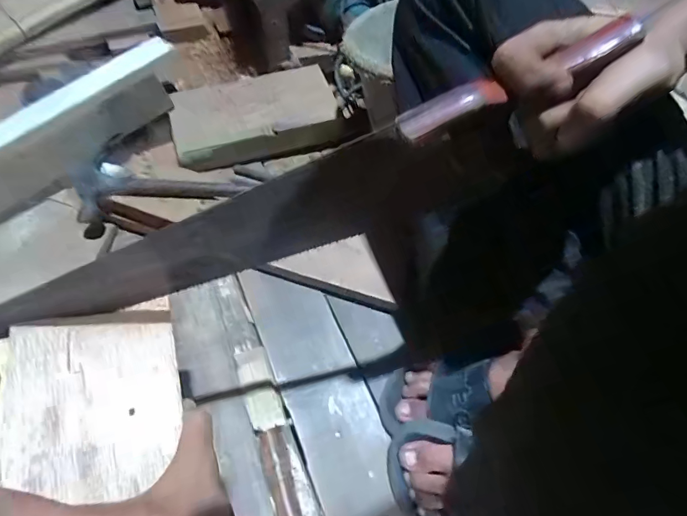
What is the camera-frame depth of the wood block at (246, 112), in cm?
70.8
